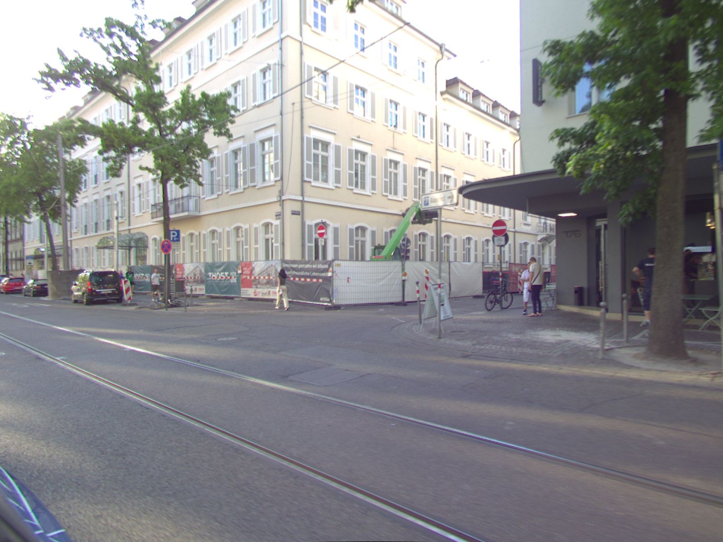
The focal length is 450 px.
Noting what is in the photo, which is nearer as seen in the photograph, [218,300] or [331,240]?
[331,240]

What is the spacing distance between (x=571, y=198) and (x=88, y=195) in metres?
42.2

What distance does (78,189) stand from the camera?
114 ft

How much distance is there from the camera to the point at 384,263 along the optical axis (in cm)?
1932

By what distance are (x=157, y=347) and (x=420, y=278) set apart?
513 inches

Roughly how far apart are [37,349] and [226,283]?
14306mm

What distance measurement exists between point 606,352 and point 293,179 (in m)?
16.6

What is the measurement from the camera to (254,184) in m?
23.1

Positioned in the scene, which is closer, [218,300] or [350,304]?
[350,304]

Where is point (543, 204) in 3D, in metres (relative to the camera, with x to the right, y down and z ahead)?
(5.32, -1.88, 12.99)

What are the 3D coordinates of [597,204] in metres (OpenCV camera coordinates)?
(6.35, -1.75, 11.93)

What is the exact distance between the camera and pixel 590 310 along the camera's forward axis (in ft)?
41.9

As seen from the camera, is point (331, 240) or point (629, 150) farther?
point (331, 240)

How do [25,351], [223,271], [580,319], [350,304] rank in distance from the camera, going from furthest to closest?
[223,271]
[350,304]
[580,319]
[25,351]

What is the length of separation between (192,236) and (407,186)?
13.7 metres

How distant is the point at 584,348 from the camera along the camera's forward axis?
8.23 metres

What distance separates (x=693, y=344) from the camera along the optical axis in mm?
7228

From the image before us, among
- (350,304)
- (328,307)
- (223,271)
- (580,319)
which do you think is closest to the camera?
(580,319)

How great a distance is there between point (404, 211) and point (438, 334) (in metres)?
17.7

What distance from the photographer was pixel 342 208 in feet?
77.9

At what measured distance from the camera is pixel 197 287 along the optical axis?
25967mm

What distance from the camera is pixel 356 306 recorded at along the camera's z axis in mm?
20805

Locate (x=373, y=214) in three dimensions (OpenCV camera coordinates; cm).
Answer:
(71, -313, 2554)
